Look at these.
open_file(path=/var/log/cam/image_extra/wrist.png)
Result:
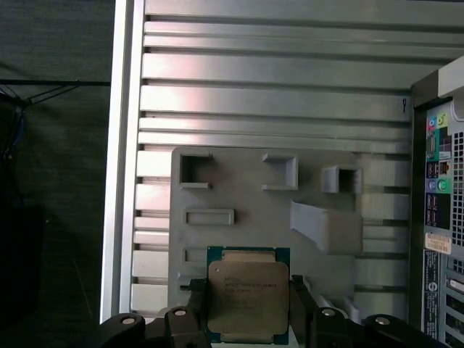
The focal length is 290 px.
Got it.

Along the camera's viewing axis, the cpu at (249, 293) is 6 inches out.
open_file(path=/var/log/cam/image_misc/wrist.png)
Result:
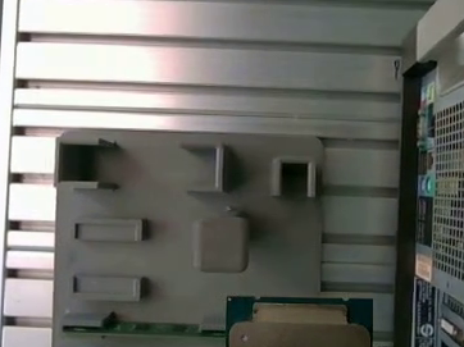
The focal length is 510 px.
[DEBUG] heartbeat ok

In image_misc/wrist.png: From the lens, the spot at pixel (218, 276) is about 16 inches away.
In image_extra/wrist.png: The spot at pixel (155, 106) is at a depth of 14 inches.
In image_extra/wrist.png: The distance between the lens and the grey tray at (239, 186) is 13 inches.
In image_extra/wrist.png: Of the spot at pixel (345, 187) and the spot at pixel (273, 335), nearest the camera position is the spot at pixel (273, 335).
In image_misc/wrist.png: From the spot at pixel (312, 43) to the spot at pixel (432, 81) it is 4 inches.
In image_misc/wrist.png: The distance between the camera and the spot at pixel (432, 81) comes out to 15 inches.
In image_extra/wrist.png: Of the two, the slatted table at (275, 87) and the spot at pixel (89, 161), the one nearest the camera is the slatted table at (275, 87).
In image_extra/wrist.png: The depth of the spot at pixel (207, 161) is 13 inches.
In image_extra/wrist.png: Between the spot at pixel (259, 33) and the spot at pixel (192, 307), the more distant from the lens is the spot at pixel (259, 33).
